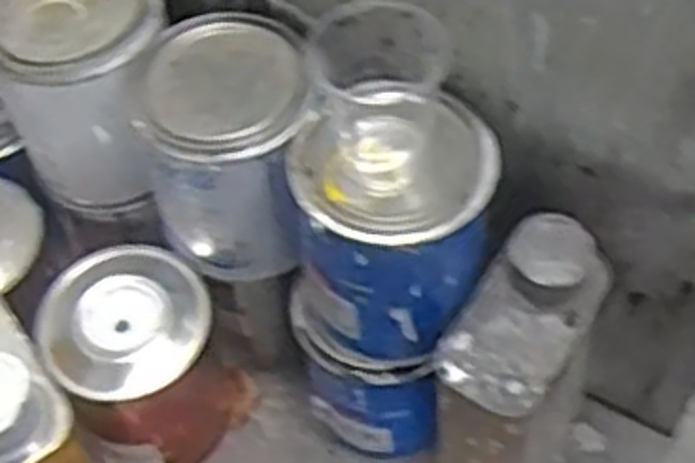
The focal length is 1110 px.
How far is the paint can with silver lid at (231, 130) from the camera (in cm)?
67.2
